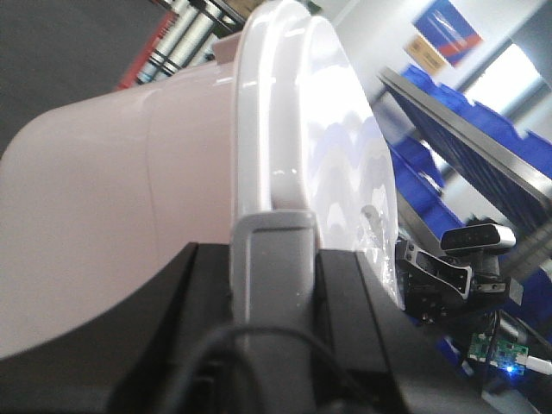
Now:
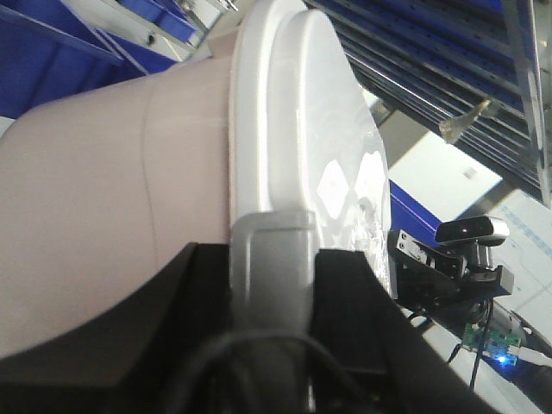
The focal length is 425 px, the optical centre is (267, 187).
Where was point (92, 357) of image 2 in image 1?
on the gripper
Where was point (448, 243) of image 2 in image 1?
[454, 251]
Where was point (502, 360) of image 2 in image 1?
[509, 369]
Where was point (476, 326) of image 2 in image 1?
[483, 335]
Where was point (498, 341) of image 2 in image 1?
[505, 350]
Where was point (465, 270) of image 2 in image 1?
[472, 281]
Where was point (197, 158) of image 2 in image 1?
[200, 162]
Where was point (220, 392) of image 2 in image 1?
[220, 393]
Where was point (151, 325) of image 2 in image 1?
on the gripper
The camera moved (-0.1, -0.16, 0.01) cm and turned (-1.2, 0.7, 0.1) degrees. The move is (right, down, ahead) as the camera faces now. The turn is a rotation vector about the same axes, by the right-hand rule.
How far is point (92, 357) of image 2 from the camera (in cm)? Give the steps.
In image 1: it moves with the camera, so can't triangulate
Estimated depth ~ 6.5 cm
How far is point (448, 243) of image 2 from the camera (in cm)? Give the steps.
In image 1: (454, 251)
Lens distortion: small
Without the rotation = (454, 251) rotated by (1.2, -0.7, -0.1) degrees = (447, 241)
Shift in y = 241 - 243 = -2 px, too small to triangulate
Estimated depth ~ 42.6 cm
